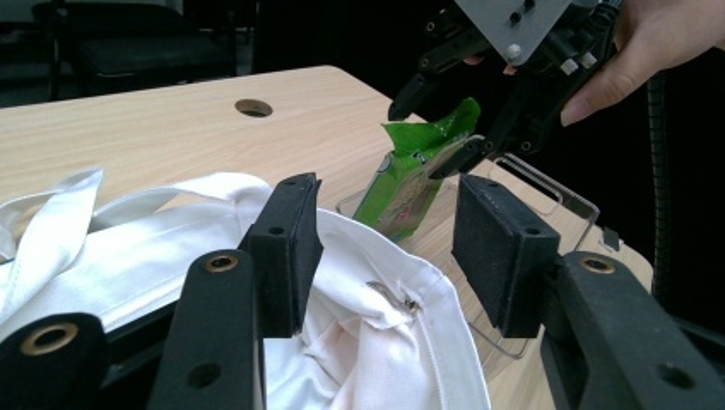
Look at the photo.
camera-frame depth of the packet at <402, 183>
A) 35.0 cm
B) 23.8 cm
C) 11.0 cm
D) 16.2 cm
B
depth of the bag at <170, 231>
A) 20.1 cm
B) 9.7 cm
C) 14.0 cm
A
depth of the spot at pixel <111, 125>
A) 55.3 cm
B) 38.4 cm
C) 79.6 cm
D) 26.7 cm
B
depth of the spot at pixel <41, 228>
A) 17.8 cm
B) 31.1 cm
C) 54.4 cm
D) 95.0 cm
A
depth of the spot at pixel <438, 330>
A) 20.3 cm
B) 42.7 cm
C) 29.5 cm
A
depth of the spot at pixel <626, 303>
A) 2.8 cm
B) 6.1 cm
B
